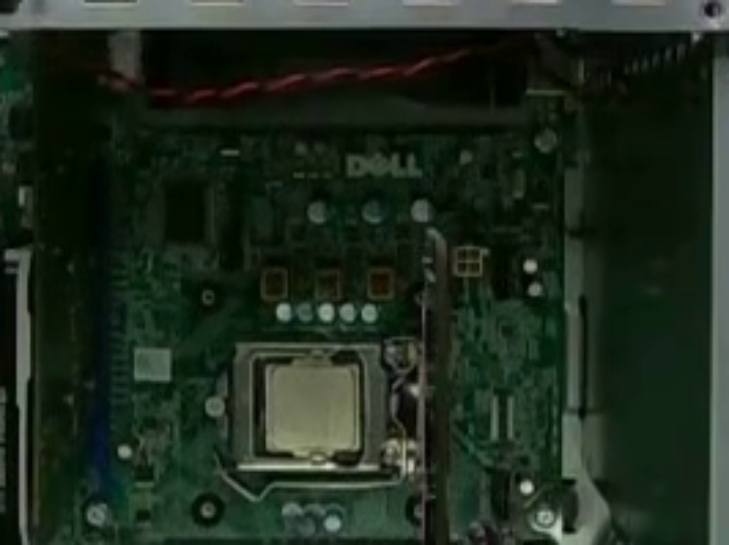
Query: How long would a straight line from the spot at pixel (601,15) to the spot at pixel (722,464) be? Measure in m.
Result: 0.103
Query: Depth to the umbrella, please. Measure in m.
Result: not in frame
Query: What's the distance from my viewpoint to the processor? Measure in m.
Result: 0.382
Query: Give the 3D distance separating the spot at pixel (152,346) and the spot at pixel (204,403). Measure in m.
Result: 0.027
